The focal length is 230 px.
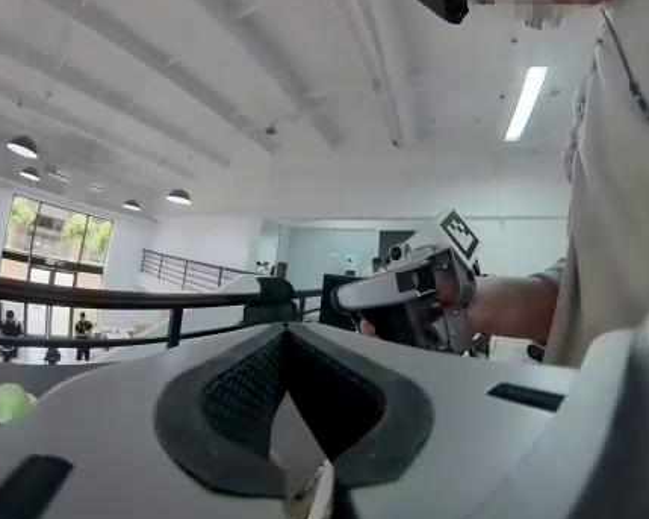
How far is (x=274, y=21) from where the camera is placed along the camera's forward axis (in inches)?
60.71

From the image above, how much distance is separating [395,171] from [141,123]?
472.1 centimetres

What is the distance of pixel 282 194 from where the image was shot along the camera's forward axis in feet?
14.510

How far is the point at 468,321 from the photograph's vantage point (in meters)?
0.247

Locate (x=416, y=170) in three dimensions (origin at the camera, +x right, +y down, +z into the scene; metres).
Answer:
(1.536, -1.385, 3.458)

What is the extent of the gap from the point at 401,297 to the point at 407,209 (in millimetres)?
3590

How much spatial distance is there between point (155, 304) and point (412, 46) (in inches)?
120.42

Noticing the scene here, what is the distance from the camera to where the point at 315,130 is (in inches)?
131.24

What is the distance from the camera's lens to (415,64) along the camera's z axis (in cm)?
192.6

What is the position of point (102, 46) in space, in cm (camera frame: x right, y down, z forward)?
(-293.1, -274.2, 130.1)

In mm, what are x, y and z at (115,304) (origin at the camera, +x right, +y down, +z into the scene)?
(-865, 240, 748)

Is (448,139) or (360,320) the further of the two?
(448,139)

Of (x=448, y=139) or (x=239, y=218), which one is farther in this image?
(x=239, y=218)

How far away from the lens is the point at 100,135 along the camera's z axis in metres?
2.991

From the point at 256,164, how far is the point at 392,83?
351.4 centimetres

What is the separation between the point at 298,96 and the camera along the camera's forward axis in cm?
265.5

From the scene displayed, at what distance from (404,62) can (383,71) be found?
299 mm

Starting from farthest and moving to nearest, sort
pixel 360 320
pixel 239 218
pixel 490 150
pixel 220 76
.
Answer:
pixel 239 218
pixel 490 150
pixel 220 76
pixel 360 320

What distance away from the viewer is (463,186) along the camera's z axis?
316.7cm

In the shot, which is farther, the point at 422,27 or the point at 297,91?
the point at 297,91

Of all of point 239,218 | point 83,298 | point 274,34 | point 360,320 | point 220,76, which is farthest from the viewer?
point 239,218

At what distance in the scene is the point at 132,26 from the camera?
4.077 ft

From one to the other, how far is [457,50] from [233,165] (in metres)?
5.063
